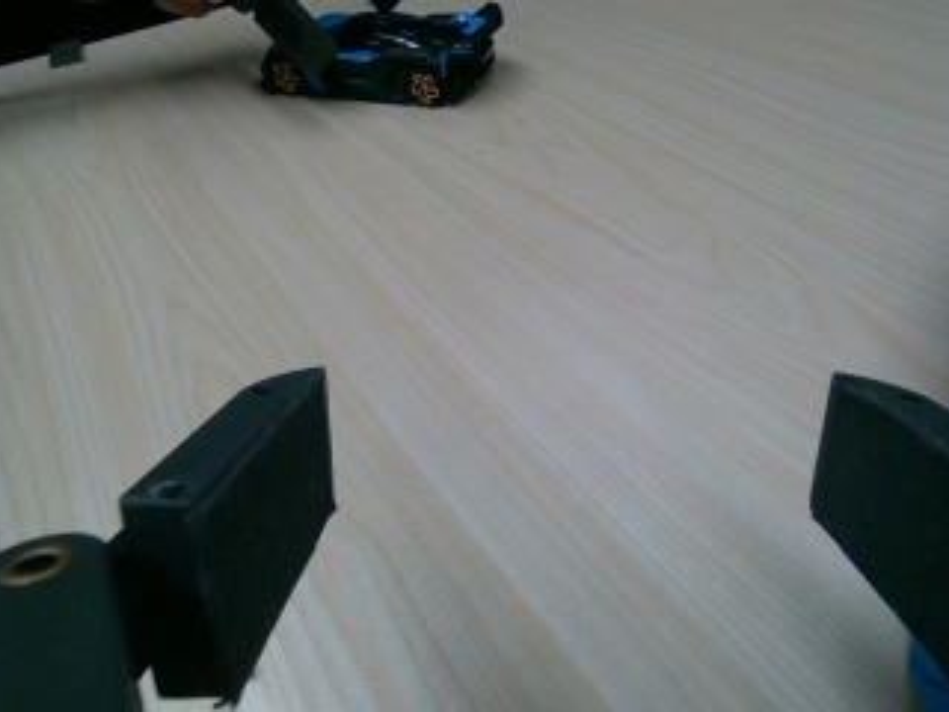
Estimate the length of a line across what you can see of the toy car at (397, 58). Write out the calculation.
Actual size ≈ 13.5 cm
Edge pixels: (261, 66), (495, 53)
Size in the image = √((495 − 261)² + (66 − 53)²) = 234 px
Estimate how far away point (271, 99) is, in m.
0.375
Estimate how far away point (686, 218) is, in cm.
25.9
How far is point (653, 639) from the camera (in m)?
0.146
